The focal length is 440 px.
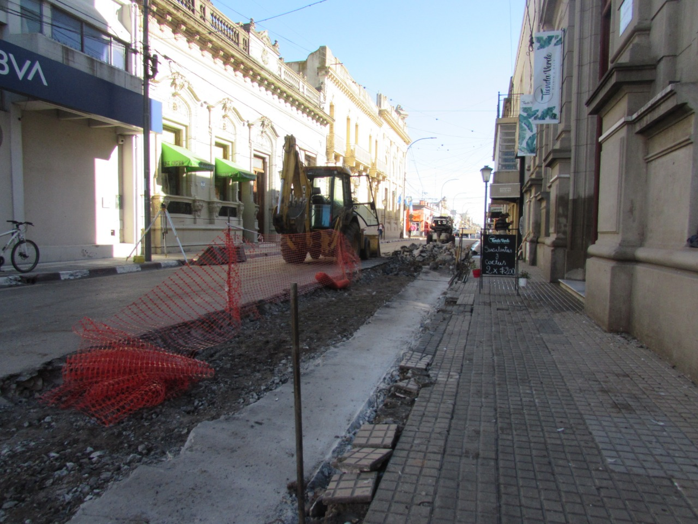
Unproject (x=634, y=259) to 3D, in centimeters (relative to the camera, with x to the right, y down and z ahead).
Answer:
(329, -3, 505)

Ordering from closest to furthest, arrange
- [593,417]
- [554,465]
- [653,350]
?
[554,465] < [593,417] < [653,350]

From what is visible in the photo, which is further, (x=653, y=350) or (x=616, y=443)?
(x=653, y=350)

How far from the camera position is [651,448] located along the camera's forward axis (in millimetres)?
2619

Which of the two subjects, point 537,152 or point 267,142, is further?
point 267,142

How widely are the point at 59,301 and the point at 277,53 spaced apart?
20125mm

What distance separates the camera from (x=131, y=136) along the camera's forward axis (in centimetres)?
1448

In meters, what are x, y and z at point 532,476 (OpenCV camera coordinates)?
(0.98, 1.15, 2.35)

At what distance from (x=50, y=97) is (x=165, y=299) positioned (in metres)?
7.13

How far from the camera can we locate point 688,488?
223cm

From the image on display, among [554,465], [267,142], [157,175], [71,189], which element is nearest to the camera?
[554,465]

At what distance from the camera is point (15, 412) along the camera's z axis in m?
3.24

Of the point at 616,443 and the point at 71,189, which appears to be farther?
the point at 71,189

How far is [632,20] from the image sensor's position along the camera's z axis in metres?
5.29

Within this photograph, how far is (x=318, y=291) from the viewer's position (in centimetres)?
894

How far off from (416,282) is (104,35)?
39.3ft

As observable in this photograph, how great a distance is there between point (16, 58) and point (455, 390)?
1180 cm

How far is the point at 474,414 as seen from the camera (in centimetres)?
310

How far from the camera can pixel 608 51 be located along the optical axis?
26.4 ft

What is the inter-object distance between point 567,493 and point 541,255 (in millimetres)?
11251

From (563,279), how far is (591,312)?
11.8 ft

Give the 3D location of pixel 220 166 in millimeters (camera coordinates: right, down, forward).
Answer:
(-5500, -4058, 18719)

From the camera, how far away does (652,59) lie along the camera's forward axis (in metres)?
4.87
